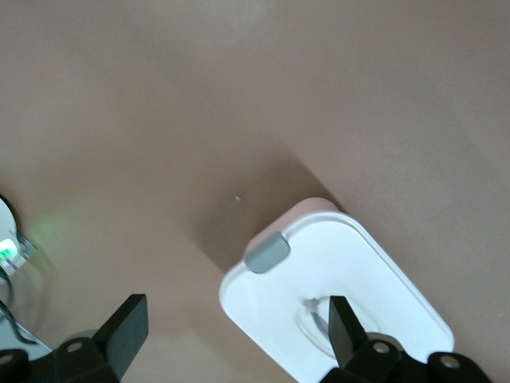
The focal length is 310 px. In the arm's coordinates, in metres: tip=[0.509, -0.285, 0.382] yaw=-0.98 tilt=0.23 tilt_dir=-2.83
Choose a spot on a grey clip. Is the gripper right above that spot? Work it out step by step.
Grey clip: at (267, 252)
Where the gripper would land: (265, 161)
Gap right in the image ≈ 0.008 m
Gap up in the image ≈ -0.089 m
Image right, in the arm's axes = (cos(yaw), sin(yaw)) = (cos(-0.98), sin(-0.98)) = (0.557, -0.830)
Image up, in the arm's axes = (-sin(yaw), cos(yaw)) = (0.830, 0.557)
Move = gap right × image right + gap up × image up = 0.008 × (0.557, -0.830) + (-0.089) × (0.830, 0.557) = (-0.069, -0.056) m
Goal = tip + move = (0.509, -0.285) + (-0.069, -0.056) = (0.440, -0.341) m
Distance to move = √((-0.069)² + (-0.056)²) = 0.089 m
Lined up (within 0.02 m)? 0.089 ≥ 0.02, so no
